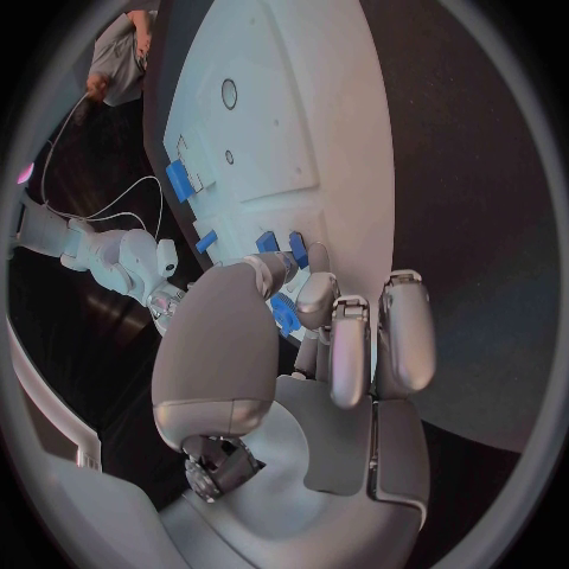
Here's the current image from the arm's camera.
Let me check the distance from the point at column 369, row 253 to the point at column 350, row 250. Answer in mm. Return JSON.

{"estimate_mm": 16}

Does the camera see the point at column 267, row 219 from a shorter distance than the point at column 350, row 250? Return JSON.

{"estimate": false}

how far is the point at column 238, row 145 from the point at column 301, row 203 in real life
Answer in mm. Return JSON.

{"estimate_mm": 73}

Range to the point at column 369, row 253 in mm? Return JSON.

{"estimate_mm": 110}

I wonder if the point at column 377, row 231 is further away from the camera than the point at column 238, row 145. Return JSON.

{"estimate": false}

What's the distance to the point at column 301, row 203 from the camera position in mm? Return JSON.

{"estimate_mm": 124}

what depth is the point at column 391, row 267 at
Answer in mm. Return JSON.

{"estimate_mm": 104}

